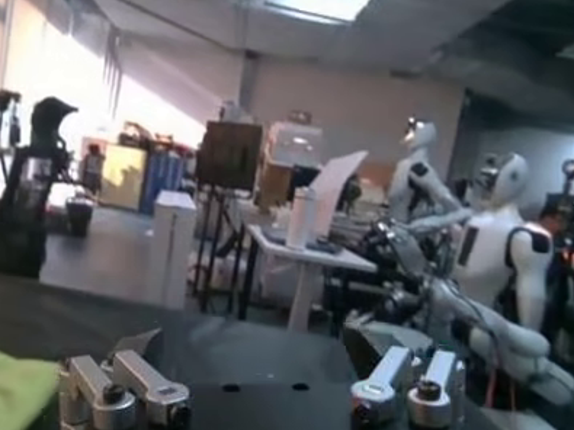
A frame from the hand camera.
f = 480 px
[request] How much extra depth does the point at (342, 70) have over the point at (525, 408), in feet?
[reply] 19.9 ft
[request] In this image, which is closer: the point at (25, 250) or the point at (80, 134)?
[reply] The point at (25, 250)
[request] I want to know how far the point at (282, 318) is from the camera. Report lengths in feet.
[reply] 11.6 ft
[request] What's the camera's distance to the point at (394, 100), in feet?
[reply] 27.1 ft
